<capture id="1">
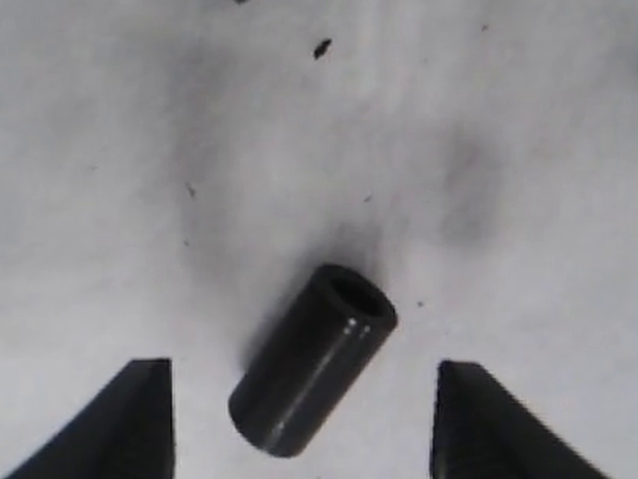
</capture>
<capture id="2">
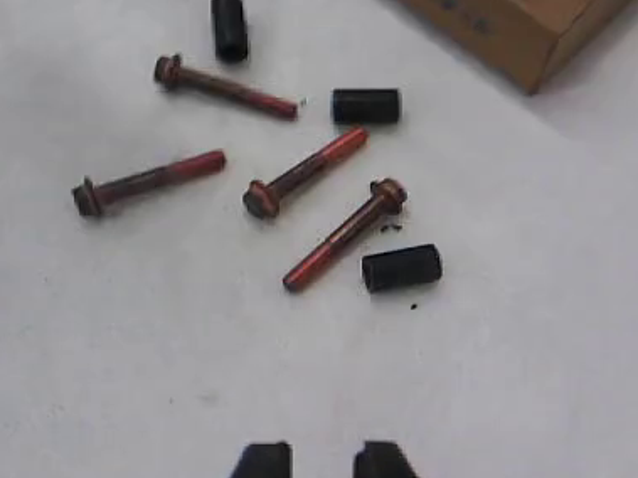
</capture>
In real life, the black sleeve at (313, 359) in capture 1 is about 0.04 metres long.
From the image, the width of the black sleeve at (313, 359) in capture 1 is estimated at 0.02 metres.
